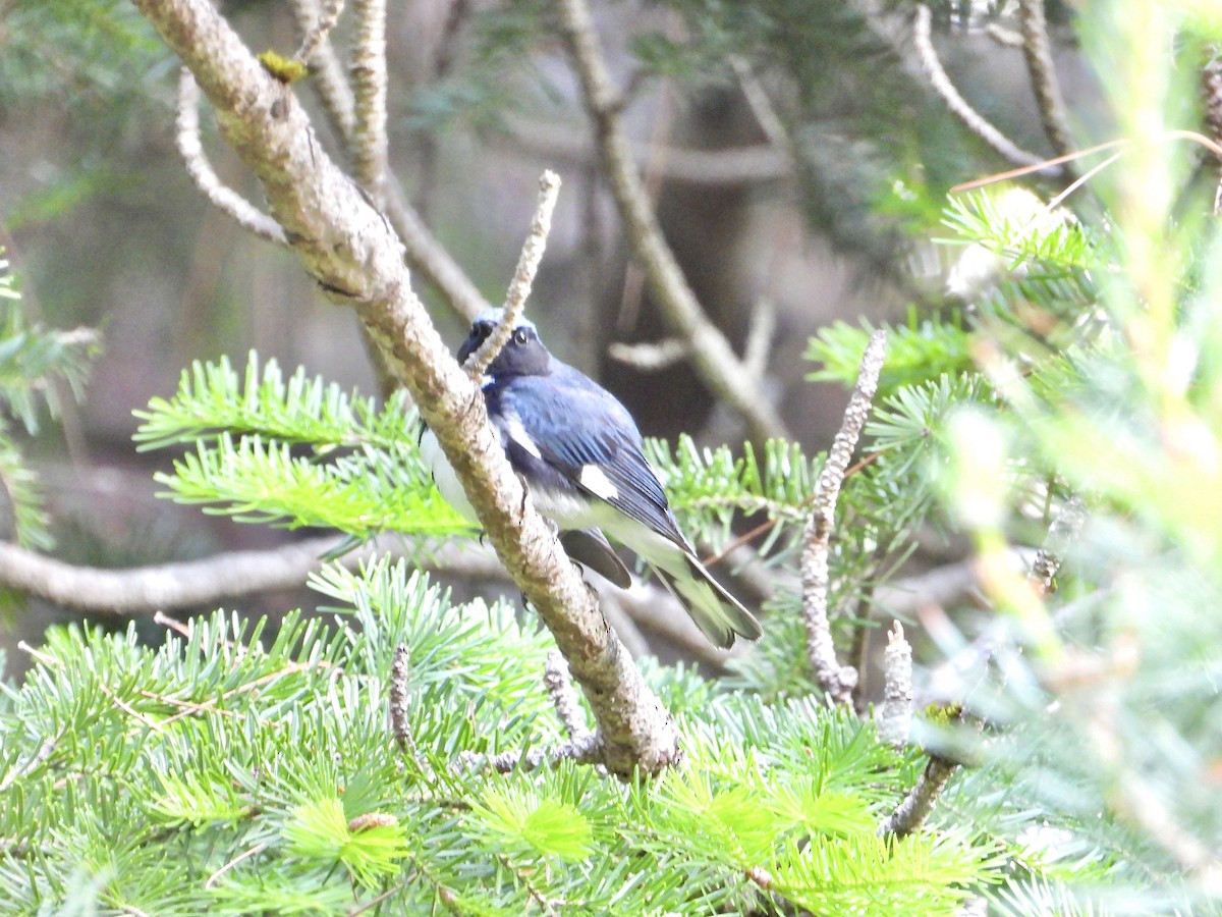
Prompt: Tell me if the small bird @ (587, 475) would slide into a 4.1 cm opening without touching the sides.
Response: no

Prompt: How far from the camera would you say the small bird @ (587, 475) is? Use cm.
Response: 55

